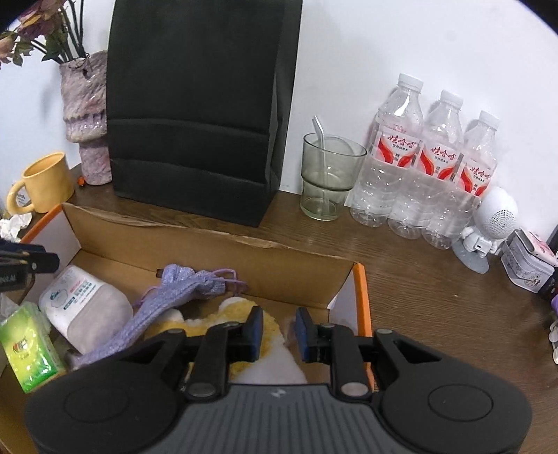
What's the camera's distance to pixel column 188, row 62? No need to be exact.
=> 22 centimeters
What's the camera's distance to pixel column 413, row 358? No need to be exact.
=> 7 centimeters
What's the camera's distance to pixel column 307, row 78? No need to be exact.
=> 31 centimeters
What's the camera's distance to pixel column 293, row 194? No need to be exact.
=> 42 centimeters
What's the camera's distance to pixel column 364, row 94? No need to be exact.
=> 30 centimeters
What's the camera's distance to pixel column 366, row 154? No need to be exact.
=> 31 centimeters
